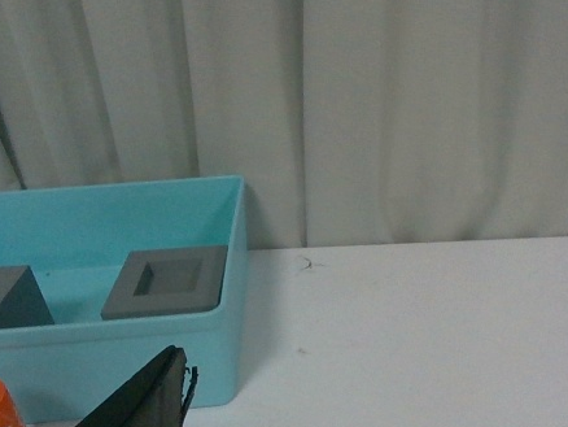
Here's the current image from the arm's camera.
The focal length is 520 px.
Q1. Tell me the distance from the viewpoint to the bin at <221, 295>.
A1. 389 mm

Q2. does the surface at <305, 425> exceed 800 mm in distance from the camera
Write 1 for yes and 0 for no.
A2. 0

Q3. Tell me how far into the scene the surface at <358, 384> sits, measured from the camera.
A3. 430 mm

Q4. in the picture how much farther away the surface at <410, 151> is than the surface at <332, 357>
A4. 89 mm

Q5. What's the distance from my viewpoint to the surface at <449, 304>?
A5. 511 mm

Q6. the depth at the surface at <169, 60>?
A6. 522 mm

Q7. How far is it from the bin at <221, 295> over to the surface at <169, 60>?
A7. 257 mm

